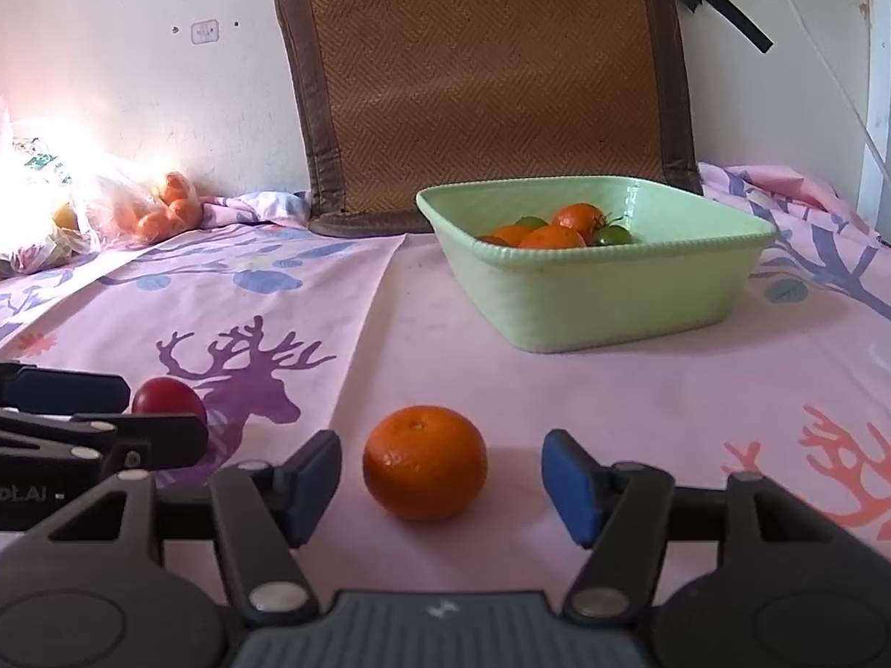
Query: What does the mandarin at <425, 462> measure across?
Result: 0.04 m
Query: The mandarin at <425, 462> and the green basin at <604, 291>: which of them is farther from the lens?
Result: the green basin
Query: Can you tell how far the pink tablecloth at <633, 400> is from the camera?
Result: 0.21 m
